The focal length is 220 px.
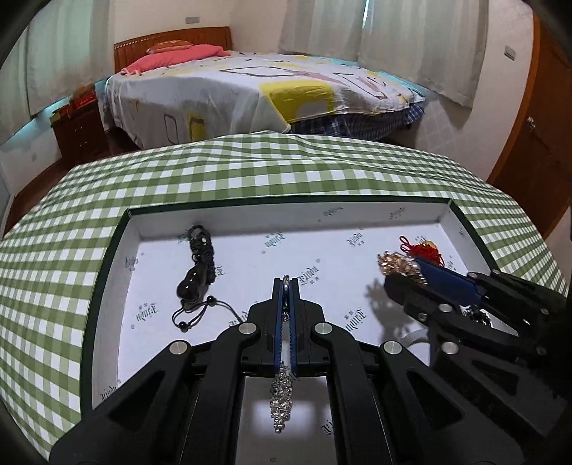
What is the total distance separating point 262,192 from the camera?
0.751ft

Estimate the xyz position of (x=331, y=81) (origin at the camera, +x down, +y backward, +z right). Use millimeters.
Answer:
(-395, -480, 121)

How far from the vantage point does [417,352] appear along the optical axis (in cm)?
12.3

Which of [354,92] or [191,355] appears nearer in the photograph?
[191,355]

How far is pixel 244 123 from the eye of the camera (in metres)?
0.379

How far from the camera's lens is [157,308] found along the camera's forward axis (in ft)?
0.436

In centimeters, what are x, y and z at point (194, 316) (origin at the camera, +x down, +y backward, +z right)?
(5.8, -13.4, -6.3)

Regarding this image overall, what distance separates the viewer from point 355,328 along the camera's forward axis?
138 millimetres

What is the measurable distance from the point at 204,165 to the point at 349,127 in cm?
50.6

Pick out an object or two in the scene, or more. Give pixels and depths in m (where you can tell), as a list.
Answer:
- green checked table [250, 168]: 0.246 m
- black cord pendant [194, 279]
- shallow white-lined tray [118, 258]: 0.131 m

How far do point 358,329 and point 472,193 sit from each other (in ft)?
1.198

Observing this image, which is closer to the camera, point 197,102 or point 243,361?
point 243,361

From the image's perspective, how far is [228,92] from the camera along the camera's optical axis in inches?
14.59

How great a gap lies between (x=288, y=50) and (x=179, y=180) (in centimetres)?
201.0

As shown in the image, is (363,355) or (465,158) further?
(465,158)

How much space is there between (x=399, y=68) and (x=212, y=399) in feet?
5.676

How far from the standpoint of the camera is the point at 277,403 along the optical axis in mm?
98

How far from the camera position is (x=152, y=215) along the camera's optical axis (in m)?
0.160
